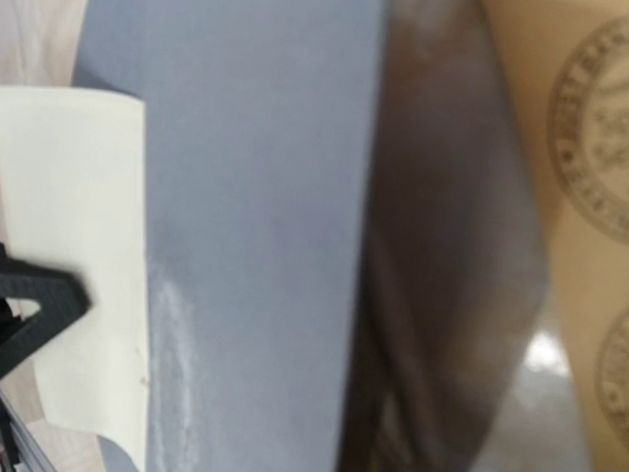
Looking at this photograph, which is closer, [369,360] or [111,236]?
[369,360]

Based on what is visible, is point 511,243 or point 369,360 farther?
point 369,360

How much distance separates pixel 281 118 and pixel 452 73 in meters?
0.031

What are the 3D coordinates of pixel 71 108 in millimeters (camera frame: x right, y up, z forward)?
(-61, 32, 134)

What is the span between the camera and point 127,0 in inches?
5.07

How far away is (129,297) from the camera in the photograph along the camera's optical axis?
0.504 feet

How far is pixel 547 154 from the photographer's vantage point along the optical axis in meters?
0.063

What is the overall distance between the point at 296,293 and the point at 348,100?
3.4 centimetres

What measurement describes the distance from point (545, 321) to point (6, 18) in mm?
250

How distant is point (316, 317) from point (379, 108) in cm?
3.6

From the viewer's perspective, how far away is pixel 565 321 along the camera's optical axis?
0.217ft

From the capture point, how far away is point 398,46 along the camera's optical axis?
76mm

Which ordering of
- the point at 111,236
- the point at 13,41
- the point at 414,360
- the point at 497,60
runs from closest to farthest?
1. the point at 497,60
2. the point at 414,360
3. the point at 111,236
4. the point at 13,41

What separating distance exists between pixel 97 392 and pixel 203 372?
78 millimetres

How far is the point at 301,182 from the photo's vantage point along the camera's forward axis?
0.299 ft

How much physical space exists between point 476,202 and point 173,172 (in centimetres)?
7.0

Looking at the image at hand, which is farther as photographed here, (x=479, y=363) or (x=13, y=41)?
(x=13, y=41)

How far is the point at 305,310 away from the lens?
96 mm

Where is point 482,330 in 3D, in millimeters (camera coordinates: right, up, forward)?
(23, -13, 76)

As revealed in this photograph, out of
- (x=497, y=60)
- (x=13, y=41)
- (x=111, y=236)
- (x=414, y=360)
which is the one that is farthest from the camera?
(x=13, y=41)

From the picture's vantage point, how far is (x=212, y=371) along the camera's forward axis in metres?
0.120

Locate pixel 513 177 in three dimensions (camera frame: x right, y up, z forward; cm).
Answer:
(2.5, 0.7, 6.8)

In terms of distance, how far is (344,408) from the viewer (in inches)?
3.81
